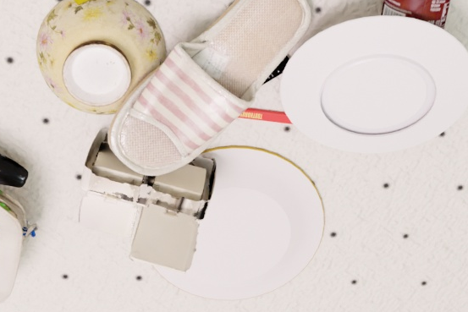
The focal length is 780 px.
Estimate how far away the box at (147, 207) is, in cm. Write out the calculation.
Edges: (85, 161), (211, 197)
Real span ≈ 14.1 cm
Span in the image = √((211 − 85)² + (197 − 161)²) = 131 px
Distance from the camera = focal length × real span ÷ span in the image = 780 × 14.1 ÷ 131 = 84.0 cm
